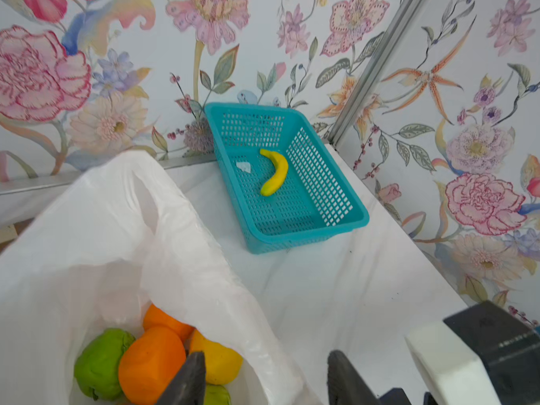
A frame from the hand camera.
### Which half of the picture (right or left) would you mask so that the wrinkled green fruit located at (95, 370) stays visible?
Right.

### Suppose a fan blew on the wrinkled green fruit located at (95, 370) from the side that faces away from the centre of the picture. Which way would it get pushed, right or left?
Right.

